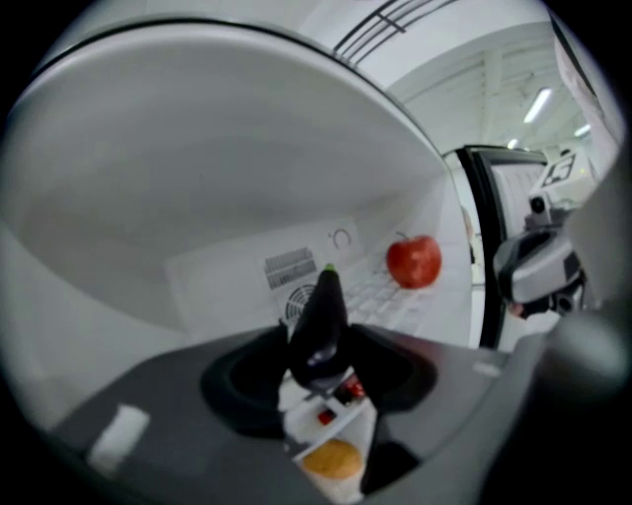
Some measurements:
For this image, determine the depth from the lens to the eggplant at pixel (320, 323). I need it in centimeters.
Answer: 9.4
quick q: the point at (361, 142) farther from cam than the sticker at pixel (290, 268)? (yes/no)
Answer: no
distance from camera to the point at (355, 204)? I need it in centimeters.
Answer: 23.4
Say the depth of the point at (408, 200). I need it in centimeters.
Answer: 22.1
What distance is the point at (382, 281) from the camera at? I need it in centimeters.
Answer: 25.7
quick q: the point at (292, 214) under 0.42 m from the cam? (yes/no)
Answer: yes
